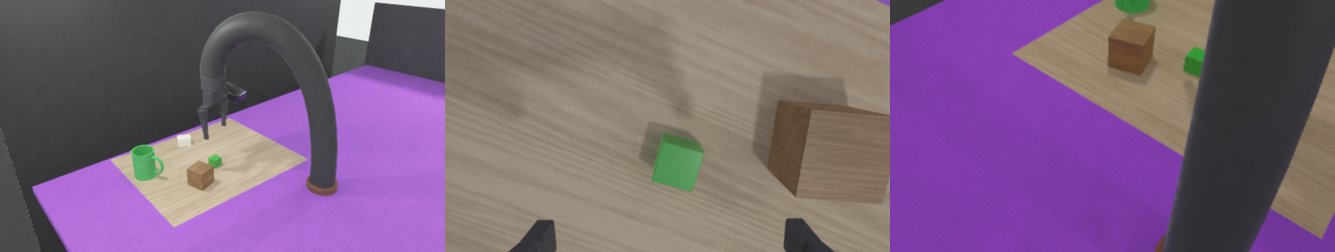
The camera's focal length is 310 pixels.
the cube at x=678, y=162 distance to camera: 22 cm
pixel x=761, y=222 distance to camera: 26 cm
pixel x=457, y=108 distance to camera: 24 cm
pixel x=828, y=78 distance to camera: 24 cm
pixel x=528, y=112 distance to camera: 24 cm
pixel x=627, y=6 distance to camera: 23 cm
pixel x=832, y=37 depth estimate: 24 cm
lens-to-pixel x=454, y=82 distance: 24 cm
